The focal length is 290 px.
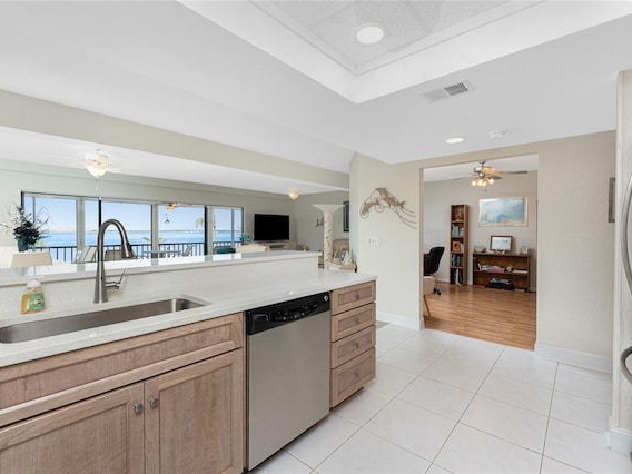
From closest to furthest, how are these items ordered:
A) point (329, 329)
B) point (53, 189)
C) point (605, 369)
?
1. point (329, 329)
2. point (605, 369)
3. point (53, 189)

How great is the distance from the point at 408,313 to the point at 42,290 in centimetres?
356

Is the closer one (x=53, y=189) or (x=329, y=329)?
(x=329, y=329)

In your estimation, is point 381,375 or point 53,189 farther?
point 53,189

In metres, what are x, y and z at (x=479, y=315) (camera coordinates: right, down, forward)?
(2.42, 1.16, 4.25)

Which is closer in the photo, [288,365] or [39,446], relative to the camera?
[39,446]

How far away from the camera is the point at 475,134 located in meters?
2.60

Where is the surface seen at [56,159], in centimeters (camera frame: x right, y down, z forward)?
(-403, -120, 472)

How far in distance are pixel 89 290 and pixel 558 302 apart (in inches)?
149

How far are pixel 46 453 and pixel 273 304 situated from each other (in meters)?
0.94

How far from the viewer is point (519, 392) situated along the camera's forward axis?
2267 millimetres

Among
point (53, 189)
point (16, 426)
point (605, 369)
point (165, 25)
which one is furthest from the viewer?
point (53, 189)

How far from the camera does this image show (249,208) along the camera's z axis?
8937 millimetres

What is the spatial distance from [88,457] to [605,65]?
2.87 metres

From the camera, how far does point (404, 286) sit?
3.87 m

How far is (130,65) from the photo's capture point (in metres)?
1.58

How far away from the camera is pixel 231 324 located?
1424mm

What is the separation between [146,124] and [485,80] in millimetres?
3599

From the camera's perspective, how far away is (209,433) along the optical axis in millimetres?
1337

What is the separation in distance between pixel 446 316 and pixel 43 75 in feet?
16.8

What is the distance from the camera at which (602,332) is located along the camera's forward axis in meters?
2.59

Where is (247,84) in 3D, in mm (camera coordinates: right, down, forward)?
(-395, -891, 1726)

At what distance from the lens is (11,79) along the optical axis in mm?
2490
